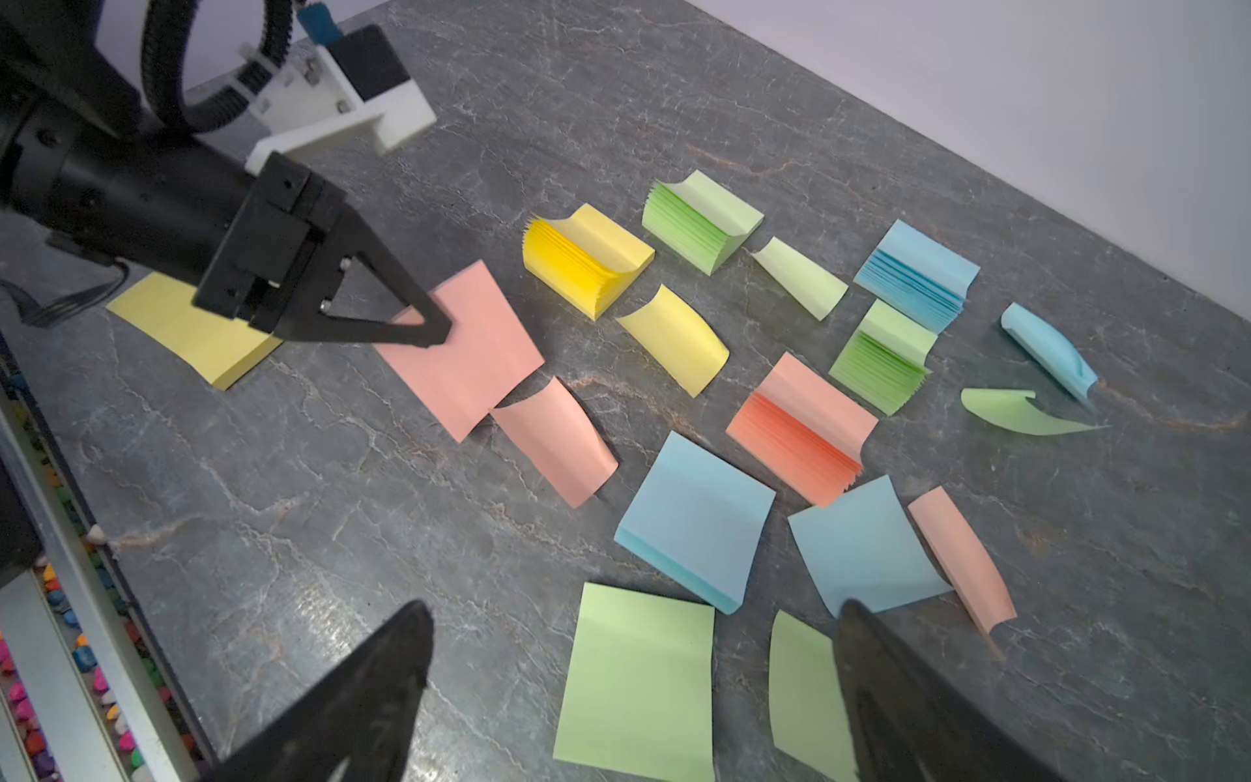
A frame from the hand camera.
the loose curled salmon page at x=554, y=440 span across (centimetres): 5
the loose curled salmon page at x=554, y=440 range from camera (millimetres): 301
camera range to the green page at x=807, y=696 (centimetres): 25
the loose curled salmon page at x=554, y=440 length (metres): 0.08
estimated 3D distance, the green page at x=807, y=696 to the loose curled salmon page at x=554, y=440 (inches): 8
